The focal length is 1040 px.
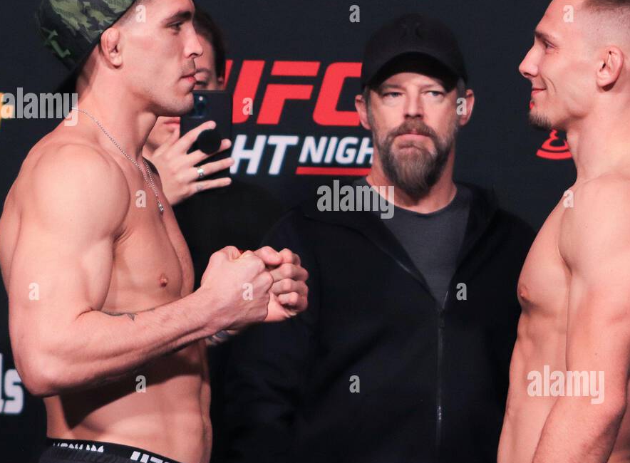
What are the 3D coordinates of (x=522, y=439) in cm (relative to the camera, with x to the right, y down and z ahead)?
(41, 41, 205)

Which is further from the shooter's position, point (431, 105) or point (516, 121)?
point (516, 121)

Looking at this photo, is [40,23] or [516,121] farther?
[516,121]

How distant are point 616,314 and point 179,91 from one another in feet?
3.37

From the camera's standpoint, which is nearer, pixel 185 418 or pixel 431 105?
pixel 185 418

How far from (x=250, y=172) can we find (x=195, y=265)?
42 centimetres

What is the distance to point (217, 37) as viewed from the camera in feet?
9.85

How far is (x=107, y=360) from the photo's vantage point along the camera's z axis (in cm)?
192

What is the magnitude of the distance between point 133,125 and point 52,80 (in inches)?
44.2

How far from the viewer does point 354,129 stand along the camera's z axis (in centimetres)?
321

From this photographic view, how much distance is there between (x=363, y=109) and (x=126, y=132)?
75cm

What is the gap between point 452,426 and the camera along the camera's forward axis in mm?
2393

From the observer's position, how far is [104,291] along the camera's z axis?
195 centimetres

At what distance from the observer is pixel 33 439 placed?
10.5 ft

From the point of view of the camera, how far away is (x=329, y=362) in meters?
2.47

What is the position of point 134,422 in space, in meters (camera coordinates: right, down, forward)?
(-0.35, 0.37, 2.06)

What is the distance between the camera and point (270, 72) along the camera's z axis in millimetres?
3200

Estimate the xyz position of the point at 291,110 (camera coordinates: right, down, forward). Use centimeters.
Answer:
(-7, -37, 320)

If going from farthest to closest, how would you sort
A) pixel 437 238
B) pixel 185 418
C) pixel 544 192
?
1. pixel 544 192
2. pixel 437 238
3. pixel 185 418

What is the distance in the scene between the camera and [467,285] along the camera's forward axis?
8.05ft

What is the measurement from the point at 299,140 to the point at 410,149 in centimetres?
72

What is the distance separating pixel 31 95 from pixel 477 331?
1630 mm

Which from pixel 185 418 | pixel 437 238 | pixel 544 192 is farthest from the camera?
pixel 544 192
